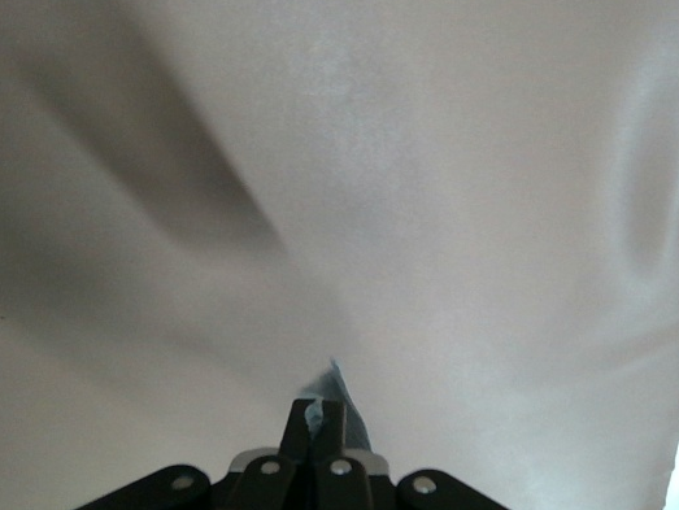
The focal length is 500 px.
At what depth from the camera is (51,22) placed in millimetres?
211

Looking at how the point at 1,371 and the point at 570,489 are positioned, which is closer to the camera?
the point at 1,371

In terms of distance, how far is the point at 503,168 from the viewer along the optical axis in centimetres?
31.2

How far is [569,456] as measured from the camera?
1.965ft

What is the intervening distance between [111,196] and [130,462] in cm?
26.3

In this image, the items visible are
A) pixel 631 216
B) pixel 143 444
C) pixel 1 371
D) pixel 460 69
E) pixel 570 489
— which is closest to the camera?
pixel 460 69

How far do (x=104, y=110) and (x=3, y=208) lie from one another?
0.077 metres

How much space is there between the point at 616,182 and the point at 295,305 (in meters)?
0.237

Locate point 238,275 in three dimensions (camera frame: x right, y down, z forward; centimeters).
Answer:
(-6.4, 1.3, 32.0)

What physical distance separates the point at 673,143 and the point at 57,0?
361 mm

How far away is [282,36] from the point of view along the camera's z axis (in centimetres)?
23.5

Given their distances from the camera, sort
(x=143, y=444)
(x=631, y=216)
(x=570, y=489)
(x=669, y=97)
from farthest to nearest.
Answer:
(x=570, y=489) → (x=143, y=444) → (x=631, y=216) → (x=669, y=97)

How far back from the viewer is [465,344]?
42.1cm

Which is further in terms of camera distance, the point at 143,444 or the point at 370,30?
the point at 143,444

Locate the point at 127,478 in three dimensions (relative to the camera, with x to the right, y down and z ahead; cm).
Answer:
(-18.3, 19.3, 43.4)

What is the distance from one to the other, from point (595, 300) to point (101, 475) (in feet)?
1.453

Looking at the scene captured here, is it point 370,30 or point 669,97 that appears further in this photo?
point 669,97

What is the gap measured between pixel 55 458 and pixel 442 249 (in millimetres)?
340

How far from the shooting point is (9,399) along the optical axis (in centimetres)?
34.3

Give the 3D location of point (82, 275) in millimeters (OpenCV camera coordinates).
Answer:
(-149, 12, 294)

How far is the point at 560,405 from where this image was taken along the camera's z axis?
1.714 ft

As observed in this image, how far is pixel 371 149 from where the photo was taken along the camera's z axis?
11.16 inches

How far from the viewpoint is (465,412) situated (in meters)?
0.492
